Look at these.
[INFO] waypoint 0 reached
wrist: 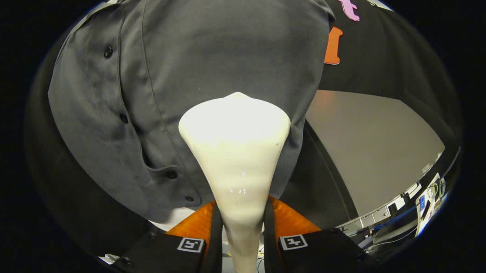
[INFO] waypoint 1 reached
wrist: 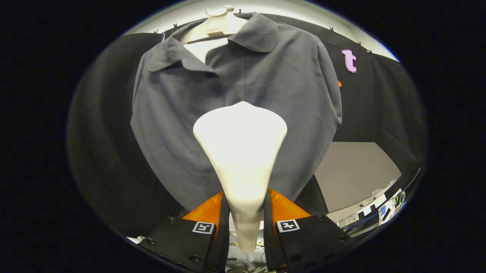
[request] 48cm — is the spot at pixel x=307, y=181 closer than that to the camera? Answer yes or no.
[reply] Yes.
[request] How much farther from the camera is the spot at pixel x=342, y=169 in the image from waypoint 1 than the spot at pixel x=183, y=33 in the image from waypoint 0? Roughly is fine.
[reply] 21cm.
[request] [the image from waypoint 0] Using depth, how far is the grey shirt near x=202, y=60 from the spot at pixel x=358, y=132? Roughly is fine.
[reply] 28cm.
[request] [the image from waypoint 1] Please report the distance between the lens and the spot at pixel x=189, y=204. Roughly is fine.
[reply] 32cm.
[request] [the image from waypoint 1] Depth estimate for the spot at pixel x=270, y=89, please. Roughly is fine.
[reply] 18cm.
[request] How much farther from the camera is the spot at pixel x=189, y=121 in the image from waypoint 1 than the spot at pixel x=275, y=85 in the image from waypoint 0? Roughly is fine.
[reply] 8cm.
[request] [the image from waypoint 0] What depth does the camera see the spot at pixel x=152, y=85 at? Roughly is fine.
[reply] 13cm.
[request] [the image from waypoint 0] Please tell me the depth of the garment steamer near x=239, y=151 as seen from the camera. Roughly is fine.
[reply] 12cm.
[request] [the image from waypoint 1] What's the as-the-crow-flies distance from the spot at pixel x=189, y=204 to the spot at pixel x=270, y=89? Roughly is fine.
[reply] 42cm.
